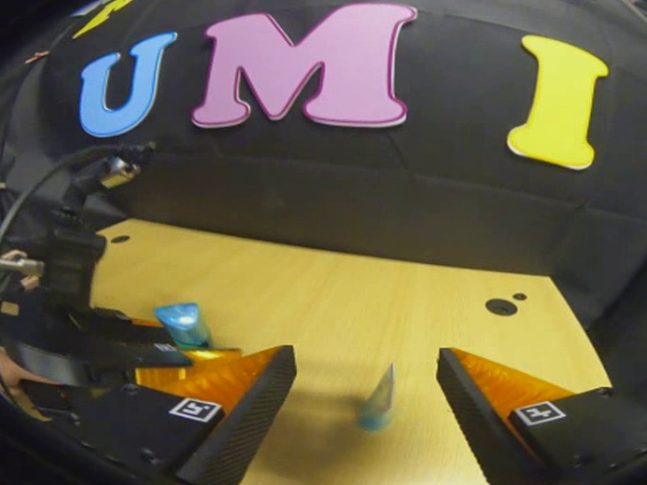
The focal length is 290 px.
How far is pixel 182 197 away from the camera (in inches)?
23.16

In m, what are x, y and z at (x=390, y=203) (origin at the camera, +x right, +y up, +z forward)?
(0.113, 0.076, 0.473)

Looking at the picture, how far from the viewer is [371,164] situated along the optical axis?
44.2 cm

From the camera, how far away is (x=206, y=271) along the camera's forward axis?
48.3 cm

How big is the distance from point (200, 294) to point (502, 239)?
21.31 inches

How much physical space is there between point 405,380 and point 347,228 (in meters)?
0.333

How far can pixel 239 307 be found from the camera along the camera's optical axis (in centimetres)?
39.0

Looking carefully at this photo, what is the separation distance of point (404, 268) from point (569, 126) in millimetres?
438

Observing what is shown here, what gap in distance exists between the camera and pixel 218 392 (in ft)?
0.302

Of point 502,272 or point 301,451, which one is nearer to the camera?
point 301,451

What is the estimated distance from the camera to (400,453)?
0.168m

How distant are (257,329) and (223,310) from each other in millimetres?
73

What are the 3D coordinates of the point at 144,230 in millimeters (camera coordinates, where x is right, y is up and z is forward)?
(-513, 45, 664)

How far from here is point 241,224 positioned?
58.8 centimetres

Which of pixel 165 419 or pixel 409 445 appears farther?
pixel 409 445

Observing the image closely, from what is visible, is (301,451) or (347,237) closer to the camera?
(301,451)

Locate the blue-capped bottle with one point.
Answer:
(181, 321)

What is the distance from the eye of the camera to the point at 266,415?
0.094 m
